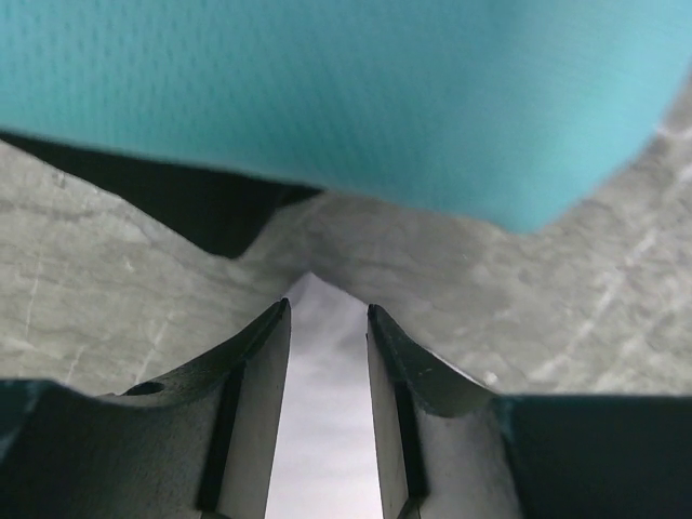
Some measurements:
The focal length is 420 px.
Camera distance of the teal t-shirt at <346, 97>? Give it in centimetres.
Approximately 4.9 cm

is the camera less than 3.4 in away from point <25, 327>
No

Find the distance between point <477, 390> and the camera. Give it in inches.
Approximately 3.1 in

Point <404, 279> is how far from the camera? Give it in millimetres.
Approximately 163 mm

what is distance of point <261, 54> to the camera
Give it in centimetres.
Approximately 4.5 cm

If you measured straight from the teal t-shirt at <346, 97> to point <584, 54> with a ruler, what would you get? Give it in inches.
Approximately 1.3 in

